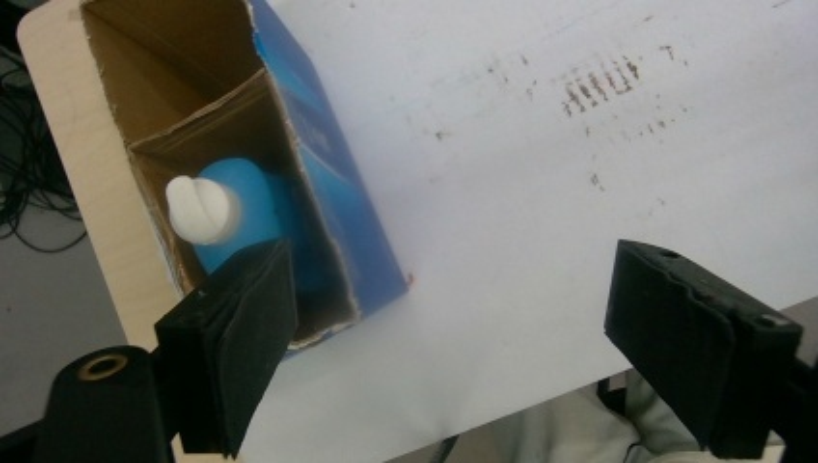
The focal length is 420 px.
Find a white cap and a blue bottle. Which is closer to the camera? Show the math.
White cap: pixel (201, 207), depth ≈ 20.2 cm
Blue bottle: pixel (245, 213), depth ≈ 22.7 cm
Comparison: 20.2 < 22.7
Closer to the camera: white cap
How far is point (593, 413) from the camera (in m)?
0.487
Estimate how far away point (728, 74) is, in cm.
35.6
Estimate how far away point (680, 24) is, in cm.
36.4
